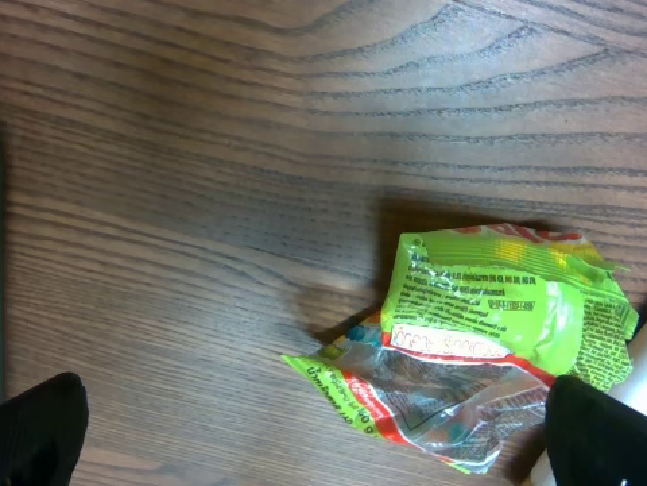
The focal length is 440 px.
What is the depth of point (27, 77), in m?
0.19
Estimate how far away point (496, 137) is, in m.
0.19
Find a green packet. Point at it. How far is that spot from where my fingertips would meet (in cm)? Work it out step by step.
Where the fingertips would meet: at (306, 399), depth ≈ 9.5 cm
Green packet: at (504, 297), depth ≈ 16.1 cm
Ahead = object depth − fingertip depth = 16.1 − 9.5 = 6.6 cm
Right of the fingertips ≈ 7.3 cm
Down from the fingertips ≈ -1.4 cm
Straight-line distance = √(ahead² + right² + down²) = √(6.6² + 7.3² + (-1.4)²) = 9.9 cm
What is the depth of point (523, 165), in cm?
19.2
